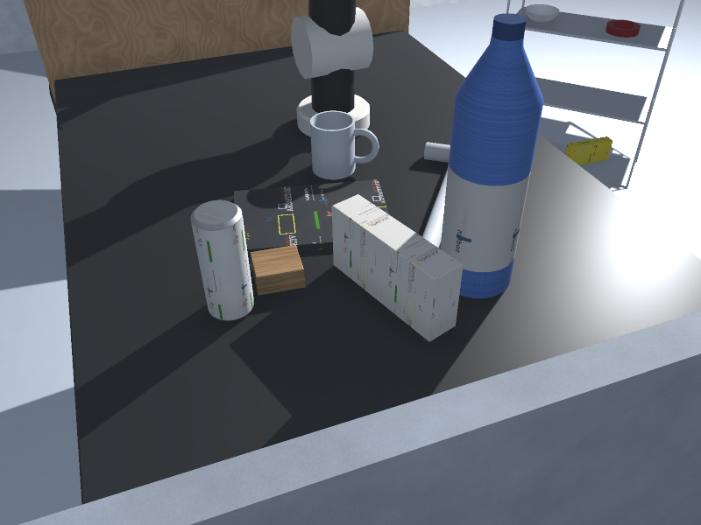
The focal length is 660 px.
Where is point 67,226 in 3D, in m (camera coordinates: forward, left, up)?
(0.898, 0.387, 0.050)

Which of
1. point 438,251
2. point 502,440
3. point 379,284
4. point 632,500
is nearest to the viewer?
point 502,440

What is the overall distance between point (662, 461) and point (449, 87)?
1016 mm

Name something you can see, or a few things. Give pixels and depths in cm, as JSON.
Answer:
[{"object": "book", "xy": [298, 213], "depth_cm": 89.7}, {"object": "mug", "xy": [336, 144], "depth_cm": 95.0}, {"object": "block", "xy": [277, 269], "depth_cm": 77.5}, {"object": "box", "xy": [396, 266], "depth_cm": 71.1}]

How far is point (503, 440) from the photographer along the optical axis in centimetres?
25.2

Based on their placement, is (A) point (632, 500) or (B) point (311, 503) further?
(A) point (632, 500)

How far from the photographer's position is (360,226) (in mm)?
737

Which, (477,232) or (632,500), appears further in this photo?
(477,232)

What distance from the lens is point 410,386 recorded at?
0.671 meters

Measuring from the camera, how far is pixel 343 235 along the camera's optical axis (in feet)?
2.543

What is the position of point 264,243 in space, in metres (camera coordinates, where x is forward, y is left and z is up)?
(0.845, 0.111, 0.024)

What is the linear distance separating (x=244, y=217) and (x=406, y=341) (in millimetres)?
305

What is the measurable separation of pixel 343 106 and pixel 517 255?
40.7 cm

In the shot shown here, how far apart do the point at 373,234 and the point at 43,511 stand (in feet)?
3.896

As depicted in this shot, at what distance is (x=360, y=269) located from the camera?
0.775m

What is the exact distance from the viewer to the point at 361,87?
1.247 m

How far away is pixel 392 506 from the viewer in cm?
25.1

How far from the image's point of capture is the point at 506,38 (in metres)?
0.612
